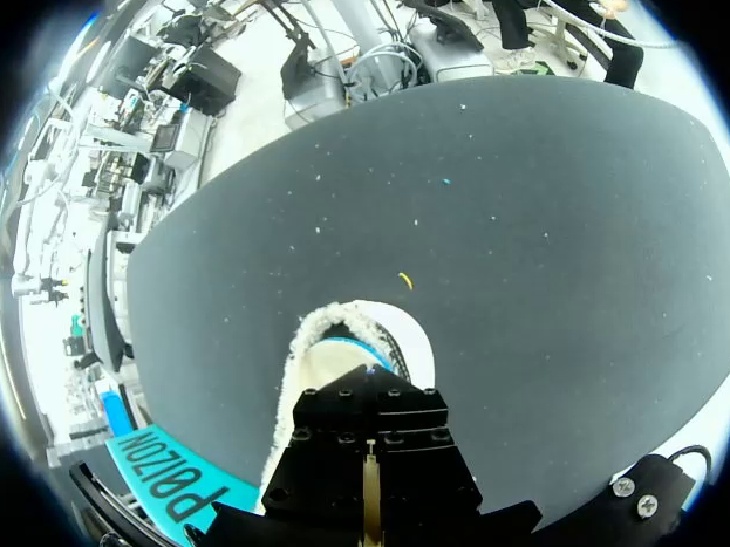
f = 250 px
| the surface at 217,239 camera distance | 22 cm |
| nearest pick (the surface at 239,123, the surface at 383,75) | the surface at 383,75 |
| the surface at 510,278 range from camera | 13 cm |
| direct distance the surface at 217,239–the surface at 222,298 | 6 cm |
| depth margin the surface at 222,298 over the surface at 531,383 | 9 cm |
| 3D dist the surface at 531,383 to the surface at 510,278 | 7 cm |
